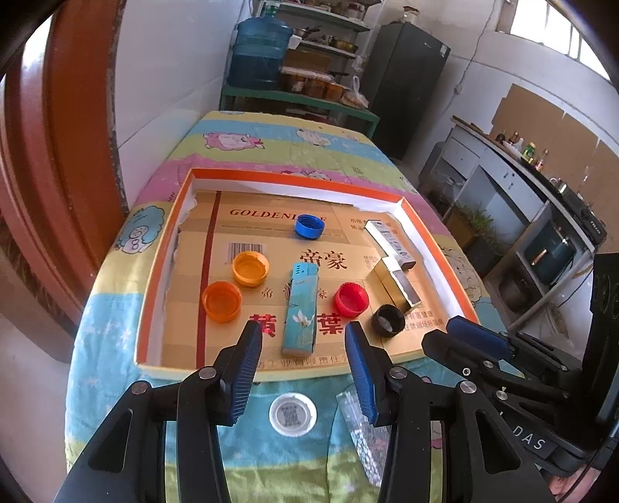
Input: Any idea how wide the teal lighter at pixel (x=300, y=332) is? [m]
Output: About 0.022 meters across.
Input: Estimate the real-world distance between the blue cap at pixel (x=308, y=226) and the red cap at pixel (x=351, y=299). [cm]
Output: Close to 9.7 centimeters.
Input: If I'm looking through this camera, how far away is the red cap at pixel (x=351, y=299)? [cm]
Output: 21.1 centimeters, roughly.
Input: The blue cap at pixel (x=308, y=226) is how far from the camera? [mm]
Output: That's 261 millimeters.
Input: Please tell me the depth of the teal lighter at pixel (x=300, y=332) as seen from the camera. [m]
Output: It's 0.168 meters away.
